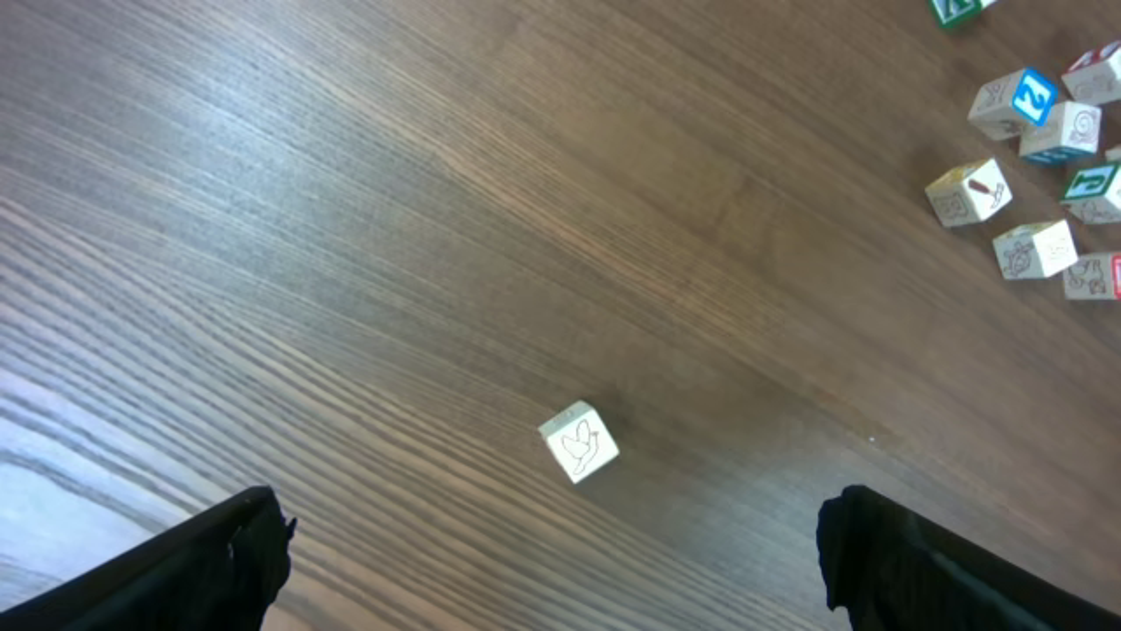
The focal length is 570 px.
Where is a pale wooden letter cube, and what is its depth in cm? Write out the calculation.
Pixel: (967, 193)
Edges: (956, 169), (982, 219)
Size in the image = √((982 - 956)² + (219 - 169)²) = 56 px
True size ≈ 3.6 cm
Depth = focal length × true size / size in the image = 570 × 3.6 / 56 = 36.6 cm
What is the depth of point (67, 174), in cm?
27.3
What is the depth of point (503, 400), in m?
0.32
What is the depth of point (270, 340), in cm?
29.5
